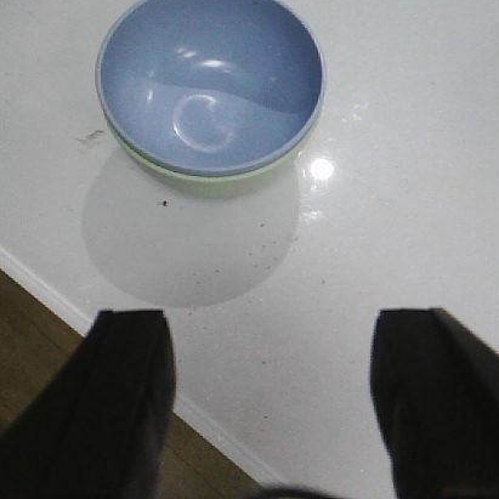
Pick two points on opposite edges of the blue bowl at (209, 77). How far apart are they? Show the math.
Actual size ≈ 13.2 cm
Opposite edges: (96, 80), (322, 80)
Apparent size = 322 - 96 = 226 px
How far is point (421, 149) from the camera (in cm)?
41.8
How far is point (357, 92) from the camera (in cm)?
44.2
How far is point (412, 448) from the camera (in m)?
0.088
